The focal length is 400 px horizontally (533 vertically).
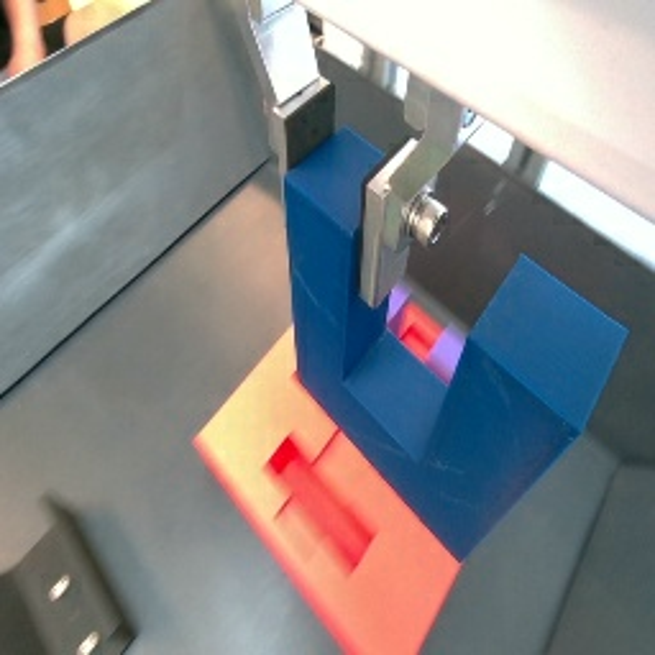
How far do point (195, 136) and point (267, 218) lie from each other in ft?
0.430

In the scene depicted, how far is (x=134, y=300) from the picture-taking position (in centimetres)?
51.0

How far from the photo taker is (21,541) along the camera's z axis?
390 millimetres

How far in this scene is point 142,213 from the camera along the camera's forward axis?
1.716 ft

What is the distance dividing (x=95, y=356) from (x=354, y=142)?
44.6cm

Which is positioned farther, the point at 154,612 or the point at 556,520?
the point at 556,520

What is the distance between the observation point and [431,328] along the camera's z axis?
42.3 centimetres

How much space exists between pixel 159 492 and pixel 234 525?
8.3cm

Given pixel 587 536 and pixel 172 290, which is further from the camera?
pixel 172 290

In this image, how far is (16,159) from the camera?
457 millimetres

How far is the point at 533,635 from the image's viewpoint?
35.2cm

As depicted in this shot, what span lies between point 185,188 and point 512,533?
50.5 centimetres

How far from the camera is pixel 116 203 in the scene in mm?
508

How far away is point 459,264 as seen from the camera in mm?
464

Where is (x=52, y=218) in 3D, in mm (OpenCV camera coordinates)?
(-321, -98, 474)

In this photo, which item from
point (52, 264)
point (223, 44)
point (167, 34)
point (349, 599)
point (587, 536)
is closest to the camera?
point (349, 599)

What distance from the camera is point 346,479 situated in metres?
0.367

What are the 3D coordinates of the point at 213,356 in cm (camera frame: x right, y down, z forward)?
(-12.7, 2.7, 47.4)

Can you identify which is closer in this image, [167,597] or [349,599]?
[349,599]

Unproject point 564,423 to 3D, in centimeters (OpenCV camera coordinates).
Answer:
(5.7, 1.7, 9.2)

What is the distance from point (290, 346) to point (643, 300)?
319 millimetres

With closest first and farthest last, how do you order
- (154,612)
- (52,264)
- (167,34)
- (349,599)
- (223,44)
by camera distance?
(349,599) < (154,612) < (52,264) < (167,34) < (223,44)

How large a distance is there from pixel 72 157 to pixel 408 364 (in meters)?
0.491
